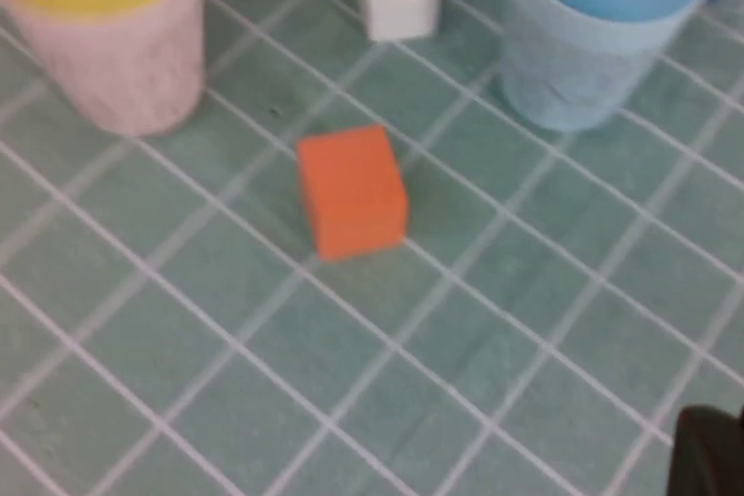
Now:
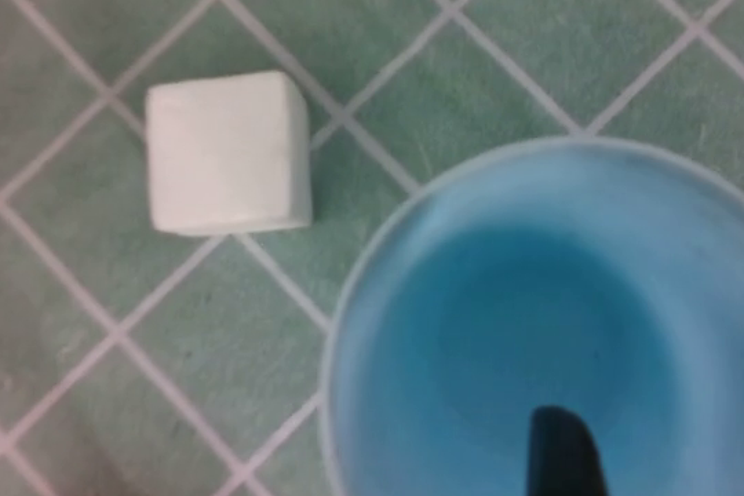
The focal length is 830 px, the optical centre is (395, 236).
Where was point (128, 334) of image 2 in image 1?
[343, 89]
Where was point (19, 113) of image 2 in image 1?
out of view
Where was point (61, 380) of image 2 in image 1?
[307, 112]
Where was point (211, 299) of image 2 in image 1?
[386, 70]
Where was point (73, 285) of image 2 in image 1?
[306, 68]
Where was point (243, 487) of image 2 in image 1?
[422, 154]
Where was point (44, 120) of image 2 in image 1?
out of view
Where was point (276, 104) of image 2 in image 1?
out of view
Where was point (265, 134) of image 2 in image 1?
out of view
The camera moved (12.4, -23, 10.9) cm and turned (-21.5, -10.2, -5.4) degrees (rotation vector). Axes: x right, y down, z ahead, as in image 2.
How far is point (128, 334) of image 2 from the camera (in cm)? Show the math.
Same point in image 1: (343, 89)
Lens distortion: small
Corrected for the turn = (343, 89) rotated by (21.5, 10.2, 5.4) degrees = (529, -274)
Shift in y = -274 − 334 = -608 px
Pixels from centre = -274 − 236 = -510 px
Depth = (focal length × move down − pixels from centre × move ahead) / shift = (830 × (-23) − (-510) × 10.9) / (-608) = (-19090 − (-5559)) / (-608) = -13531 / (-608) = 22.3 cm
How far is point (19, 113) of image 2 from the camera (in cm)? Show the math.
Same point in image 1: out of view, so can't triangulate
Estimated depth ≈ 22.9 cm
